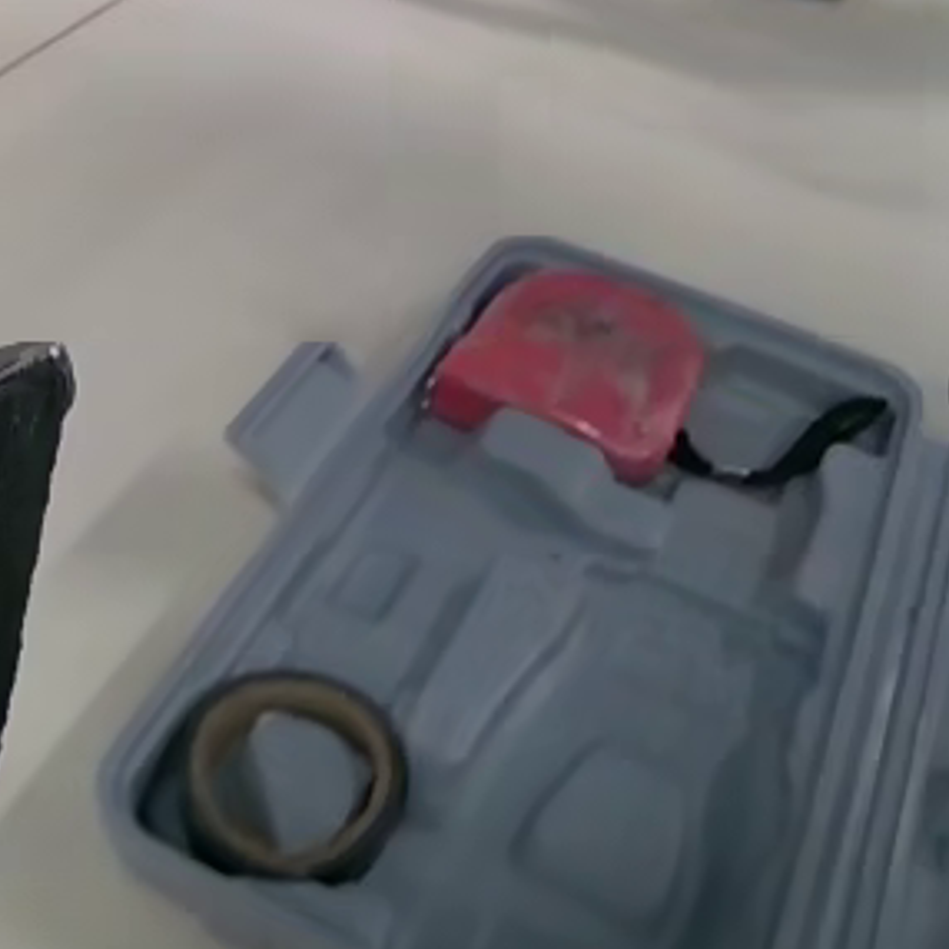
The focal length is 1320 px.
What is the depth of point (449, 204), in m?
0.410
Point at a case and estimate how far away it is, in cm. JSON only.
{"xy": [748, 821], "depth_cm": 24.9}
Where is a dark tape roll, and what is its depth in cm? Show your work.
Position in the image: (233, 705)
Edges: (184, 776), (406, 776)
Apparent size = 406 - 184 = 222 px
Actual size ≈ 4.1 cm
Depth = focal length × actual size / apparent size = 1320 × 4.1 / 222 = 24.4 cm
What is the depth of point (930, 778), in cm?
25.3
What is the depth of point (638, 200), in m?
0.419
